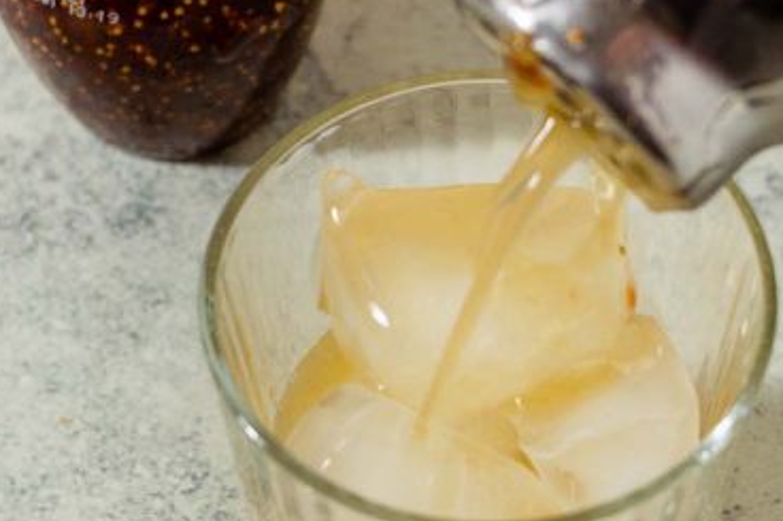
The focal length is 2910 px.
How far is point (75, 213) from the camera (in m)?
0.618
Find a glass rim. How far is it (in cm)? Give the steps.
Position in the image: (420, 517)
Edge pixels: (207, 254), (730, 437)
Size in the image = sqrt((730 - 207)^2 + (437 - 254)^2) = 554 px
Actual size ≈ 9.1 cm
Distance from the camera = focal length * actual size / size in the image = 2910 * 9.1 / 554 = 47.8 cm
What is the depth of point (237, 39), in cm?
58.8
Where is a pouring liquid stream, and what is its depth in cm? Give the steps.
Position in the image: (496, 247)
Edge pixels: (415, 430), (556, 120)
Size in the image = sqrt((556 - 415)^2 + (430 - 120)^2) = 341 px
Actual size ≈ 5.9 cm
Distance from the camera = focal length * actual size / size in the image = 2910 * 5.9 / 341 = 50.3 cm
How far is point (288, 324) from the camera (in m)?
0.548
